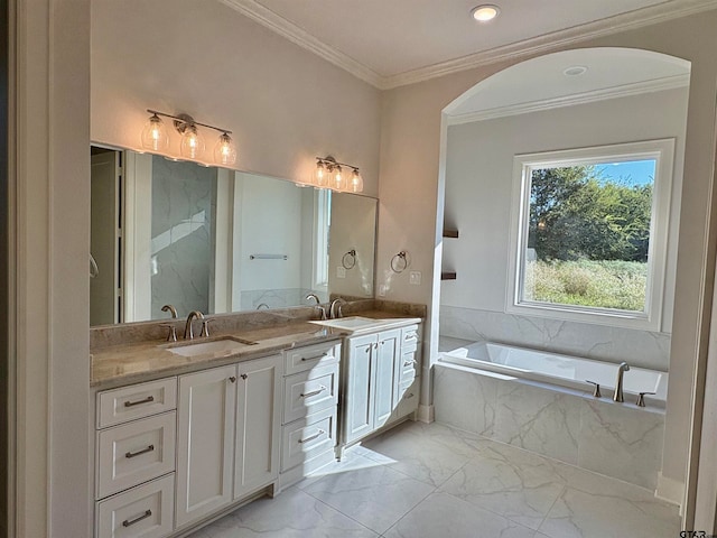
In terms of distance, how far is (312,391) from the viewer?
2.46 m

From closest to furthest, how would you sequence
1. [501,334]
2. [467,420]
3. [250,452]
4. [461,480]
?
[250,452]
[461,480]
[467,420]
[501,334]

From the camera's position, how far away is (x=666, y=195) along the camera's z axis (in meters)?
3.32

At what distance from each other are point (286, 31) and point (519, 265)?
290 centimetres

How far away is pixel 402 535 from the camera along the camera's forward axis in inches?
80.6

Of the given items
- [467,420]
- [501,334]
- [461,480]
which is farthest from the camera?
[501,334]

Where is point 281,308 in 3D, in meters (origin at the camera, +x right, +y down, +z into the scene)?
(-0.55, 0.28, 2.97)

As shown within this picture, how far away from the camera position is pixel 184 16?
2223 mm

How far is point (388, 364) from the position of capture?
304 centimetres

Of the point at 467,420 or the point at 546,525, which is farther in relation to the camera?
the point at 467,420

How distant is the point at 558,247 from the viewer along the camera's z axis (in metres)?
3.93

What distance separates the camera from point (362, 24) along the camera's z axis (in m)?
2.66

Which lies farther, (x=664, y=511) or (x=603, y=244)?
(x=603, y=244)

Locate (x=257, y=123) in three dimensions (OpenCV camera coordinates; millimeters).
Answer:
(-648, -927, 2646)

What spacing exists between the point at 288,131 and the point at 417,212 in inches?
48.0

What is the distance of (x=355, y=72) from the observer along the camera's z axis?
3305 mm

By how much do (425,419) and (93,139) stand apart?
296 centimetres

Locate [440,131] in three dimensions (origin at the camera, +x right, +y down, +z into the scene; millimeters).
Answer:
(657, -1095, 3305)

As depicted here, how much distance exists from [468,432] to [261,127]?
2.71 m

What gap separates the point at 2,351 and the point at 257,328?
1488 millimetres

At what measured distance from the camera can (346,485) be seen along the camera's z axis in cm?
245

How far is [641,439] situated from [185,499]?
2606mm

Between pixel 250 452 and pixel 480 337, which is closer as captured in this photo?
pixel 250 452
